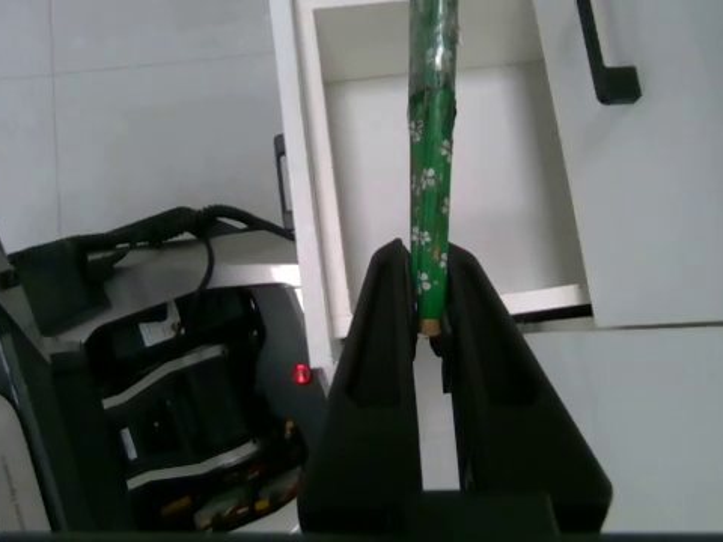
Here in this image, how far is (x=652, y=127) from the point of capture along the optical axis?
0.904 feet

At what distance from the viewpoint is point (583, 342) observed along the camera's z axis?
0.397m

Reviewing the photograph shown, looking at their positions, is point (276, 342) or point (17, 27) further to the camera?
point (17, 27)

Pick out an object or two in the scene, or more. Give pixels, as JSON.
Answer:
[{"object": "chopsticks", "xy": [433, 151]}]

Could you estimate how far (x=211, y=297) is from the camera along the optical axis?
730 mm

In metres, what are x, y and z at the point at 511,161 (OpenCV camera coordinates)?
(0.178, -0.130, 0.576)

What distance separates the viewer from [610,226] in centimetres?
33.7

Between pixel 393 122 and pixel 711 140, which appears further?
pixel 393 122

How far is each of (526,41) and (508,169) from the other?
0.144 metres

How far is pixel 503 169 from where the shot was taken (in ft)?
1.887

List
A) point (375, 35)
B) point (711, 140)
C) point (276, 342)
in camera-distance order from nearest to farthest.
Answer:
1. point (711, 140)
2. point (375, 35)
3. point (276, 342)

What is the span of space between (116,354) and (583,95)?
27.50 inches

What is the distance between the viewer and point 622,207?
31.9cm

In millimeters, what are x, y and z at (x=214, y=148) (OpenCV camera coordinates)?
(-292, -244, 989)

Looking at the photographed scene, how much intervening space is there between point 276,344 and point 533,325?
0.353 meters

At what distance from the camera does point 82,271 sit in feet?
2.224

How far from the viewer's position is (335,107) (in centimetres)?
60.1

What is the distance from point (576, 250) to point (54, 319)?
0.664 metres
